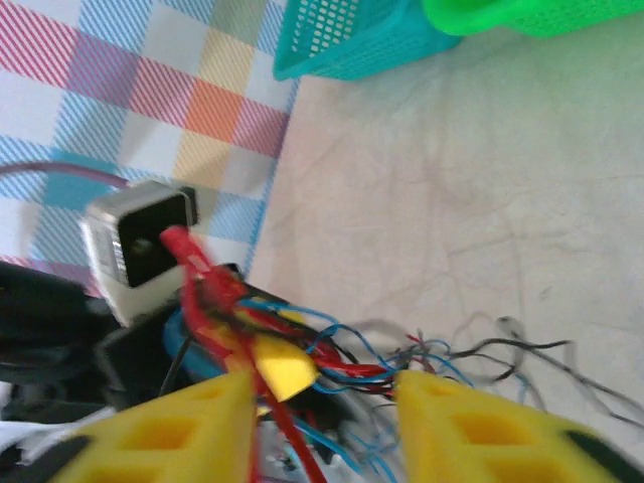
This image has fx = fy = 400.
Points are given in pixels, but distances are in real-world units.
spatial distance pixel x=128, y=31 to pixel x=452, y=386:
0.705 m
pixel x=264, y=397 ↔ pixel x=601, y=188 distance:
0.264 m
pixel x=218, y=438 or pixel x=128, y=31 in front:
Pixel x=218, y=438
pixel x=483, y=180 depth (from camera):
0.352 m
depth reading for pixel x=601, y=188:
0.272 m
